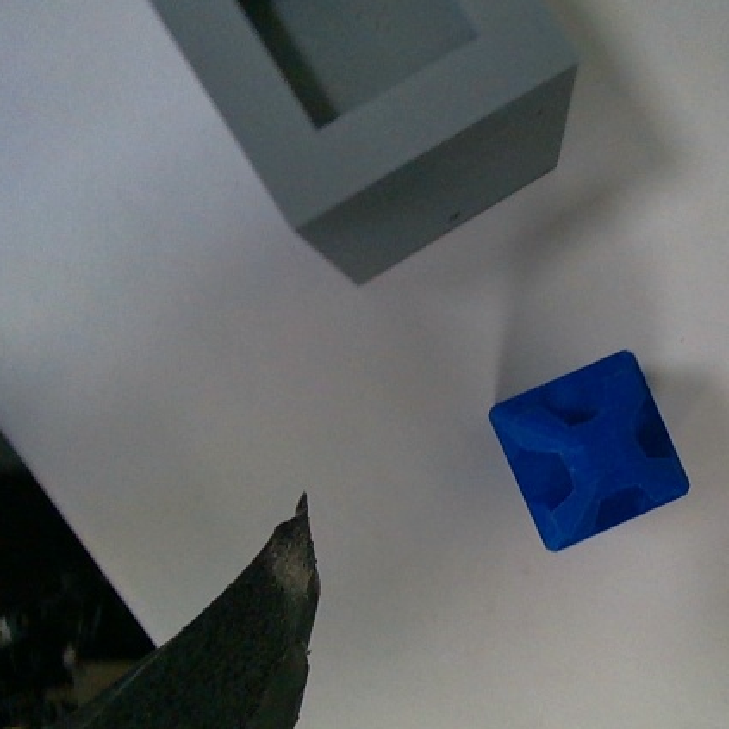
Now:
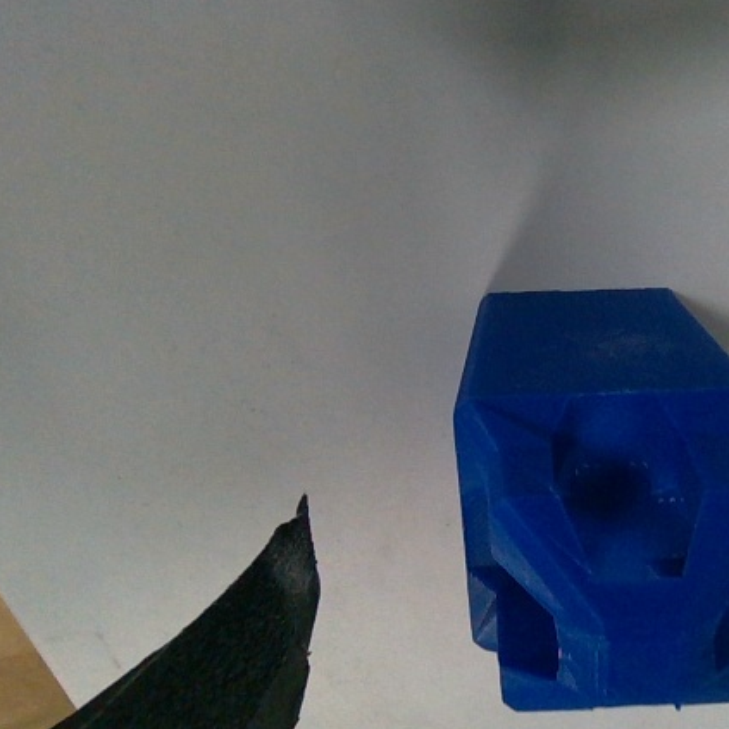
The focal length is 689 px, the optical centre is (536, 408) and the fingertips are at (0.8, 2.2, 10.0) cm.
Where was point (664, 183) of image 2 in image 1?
[567, 313]
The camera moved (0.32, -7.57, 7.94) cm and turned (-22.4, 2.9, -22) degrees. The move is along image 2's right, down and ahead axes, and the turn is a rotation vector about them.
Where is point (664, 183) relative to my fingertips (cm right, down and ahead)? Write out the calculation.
Match in image 1: (567, 313)
Lens distortion: small
Corrected for the turn = (567, 313) rotated by (22.4, -2.9, 22) degrees = (629, 30)
Disparity in y = 30 - 183 = -153 px
Pixels from centre = 30 - 408 = -378 px
Depth = (focal length * move down - pixels from centre * move ahead) / disparity = (689 * (-7.57) - (-378) * 7.94) / (-153) = (-5215.73 - (-3001.32)) / (-153) = -2214.41 / (-153) = 14.5 cm
Right of the camera = (x - centre x) * depth / focal length = (664 - 536) * 14.5 / 689 = 2.7 cm
Down from the camera = (y - centre y) * depth / focal length = (183 - 408) * 14.5 / 689 = -4.7 cm
From the fingertips = (right, down, depth) - fingertips = (2.7, -4.7, 14.5) - (0.8, 2.2, 10.0) = (1.9, -6.9, 4.5) cm
Would the fingertips close on that exact spot? no
